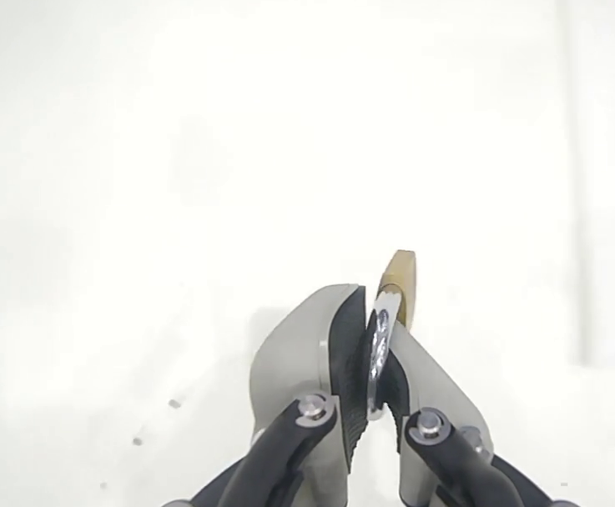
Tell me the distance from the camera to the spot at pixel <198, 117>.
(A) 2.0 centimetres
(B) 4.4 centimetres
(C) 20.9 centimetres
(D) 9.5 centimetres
(C)
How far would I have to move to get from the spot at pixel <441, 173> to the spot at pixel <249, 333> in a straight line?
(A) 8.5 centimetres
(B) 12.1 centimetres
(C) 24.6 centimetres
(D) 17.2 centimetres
(B)
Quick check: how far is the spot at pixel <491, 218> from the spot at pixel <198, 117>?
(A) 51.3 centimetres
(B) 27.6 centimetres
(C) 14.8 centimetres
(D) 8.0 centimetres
(C)
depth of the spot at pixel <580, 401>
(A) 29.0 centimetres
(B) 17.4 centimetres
(B)
